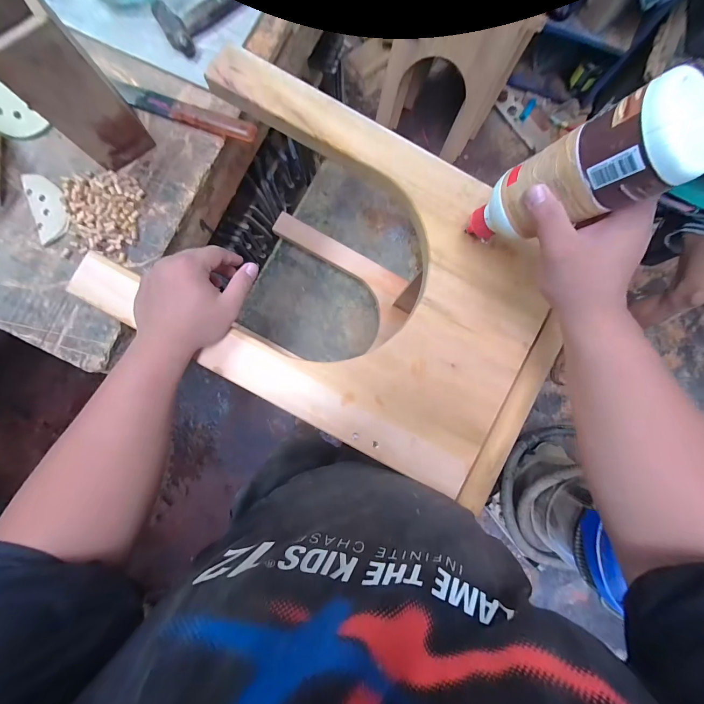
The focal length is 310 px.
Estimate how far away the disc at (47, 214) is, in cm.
49.9
